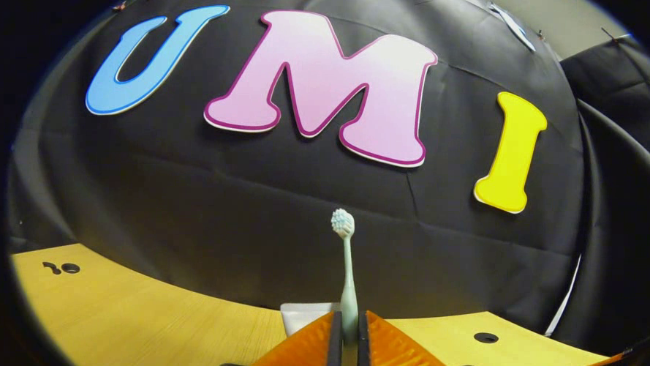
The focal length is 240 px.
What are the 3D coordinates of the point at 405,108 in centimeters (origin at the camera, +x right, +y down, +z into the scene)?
(13.4, -15.0, 37.1)

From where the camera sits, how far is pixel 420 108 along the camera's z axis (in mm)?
375

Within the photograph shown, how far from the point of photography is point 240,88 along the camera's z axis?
0.336m

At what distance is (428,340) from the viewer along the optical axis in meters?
0.269

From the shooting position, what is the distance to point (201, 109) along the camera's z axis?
0.330 metres

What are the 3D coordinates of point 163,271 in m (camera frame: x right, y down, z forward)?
(-0.320, 0.176, 0.342)

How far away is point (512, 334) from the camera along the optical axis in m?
0.237

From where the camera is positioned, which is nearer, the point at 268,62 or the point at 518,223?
the point at 268,62

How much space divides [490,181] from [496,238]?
138mm

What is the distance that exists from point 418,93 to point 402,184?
0.195 m

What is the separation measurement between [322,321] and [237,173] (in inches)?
11.43

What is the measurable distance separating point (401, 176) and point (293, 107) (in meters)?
0.215

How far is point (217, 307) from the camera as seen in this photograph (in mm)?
313

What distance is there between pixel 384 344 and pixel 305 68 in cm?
40.8

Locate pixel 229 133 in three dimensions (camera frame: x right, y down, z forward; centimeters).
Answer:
(-15.1, -9.0, 34.1)

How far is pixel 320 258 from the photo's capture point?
1.197ft

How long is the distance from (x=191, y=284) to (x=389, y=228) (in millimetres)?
383

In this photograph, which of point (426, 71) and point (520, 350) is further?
point (426, 71)

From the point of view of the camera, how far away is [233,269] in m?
0.353

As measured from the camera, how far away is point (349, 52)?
35.7 cm
